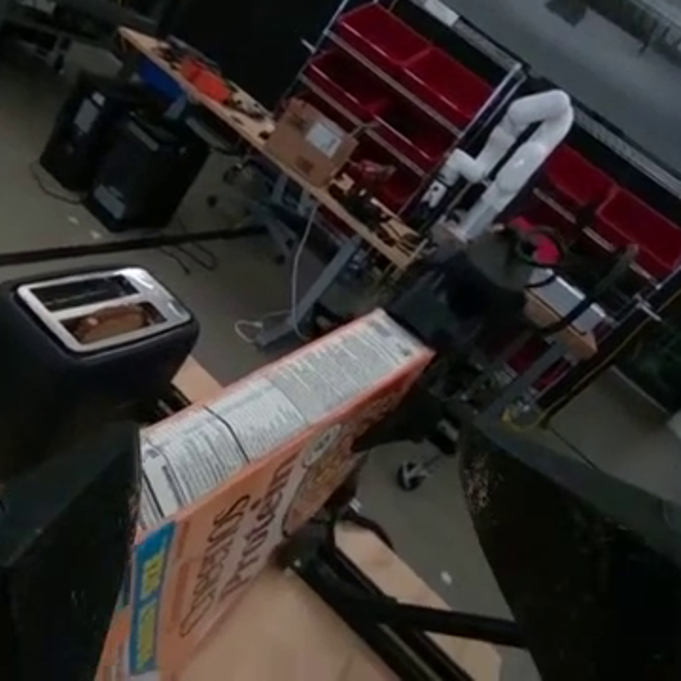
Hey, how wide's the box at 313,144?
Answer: About 38 cm, judging by the image.
